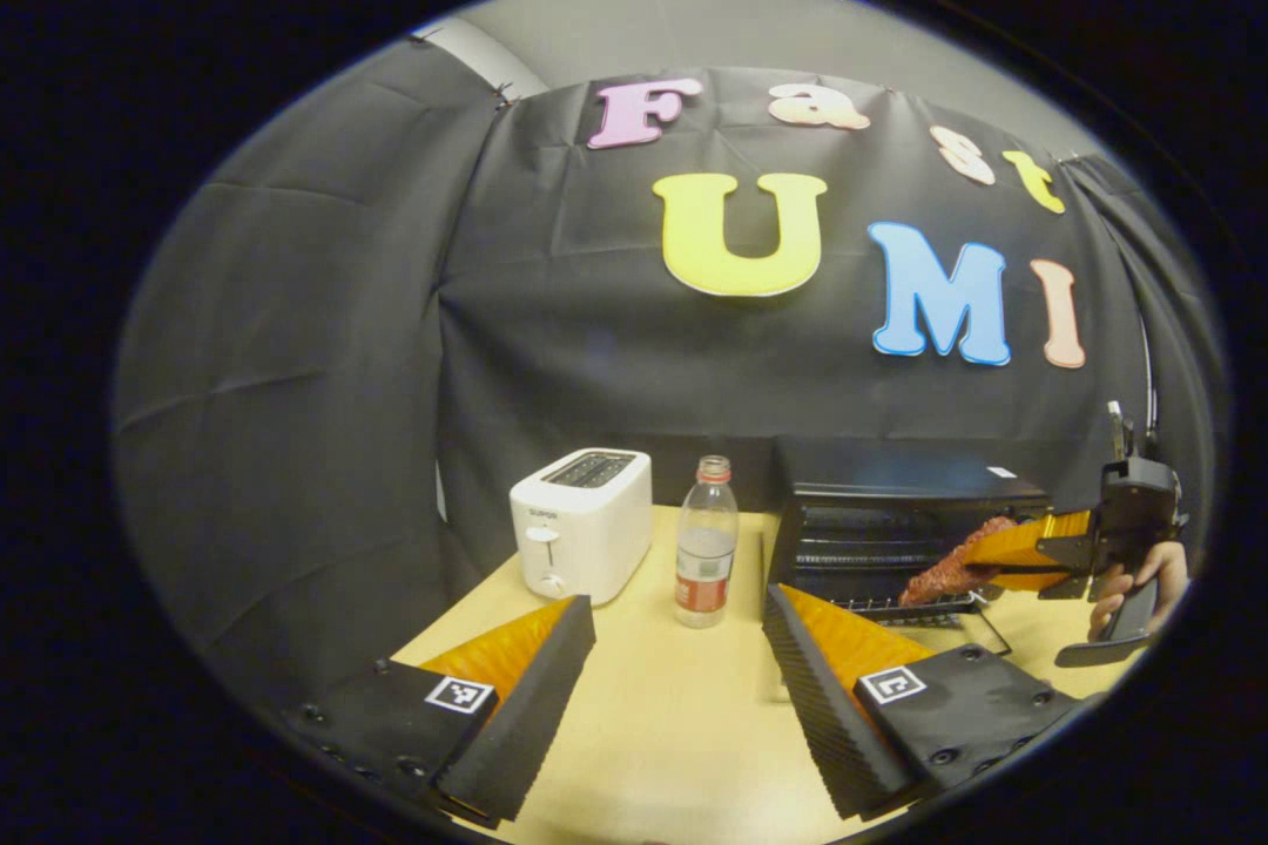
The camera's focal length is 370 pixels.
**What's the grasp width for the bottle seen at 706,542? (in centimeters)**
~6.4 centimeters

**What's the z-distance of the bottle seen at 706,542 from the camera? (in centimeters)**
~36.8 centimeters

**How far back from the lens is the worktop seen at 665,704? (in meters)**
~0.270 meters

